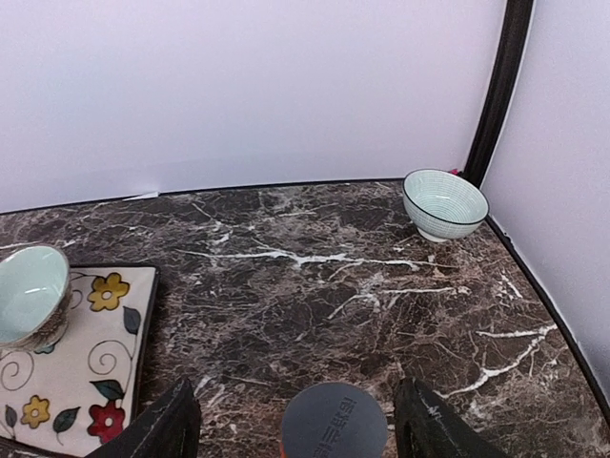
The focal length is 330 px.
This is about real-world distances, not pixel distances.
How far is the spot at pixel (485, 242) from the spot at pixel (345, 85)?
28.7 cm
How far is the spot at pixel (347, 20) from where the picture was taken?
35.9 cm
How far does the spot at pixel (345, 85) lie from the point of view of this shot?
41.9 cm
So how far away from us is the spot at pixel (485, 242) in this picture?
38.8 cm
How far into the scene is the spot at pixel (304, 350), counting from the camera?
27.8 cm
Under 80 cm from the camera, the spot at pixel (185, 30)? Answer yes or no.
Yes
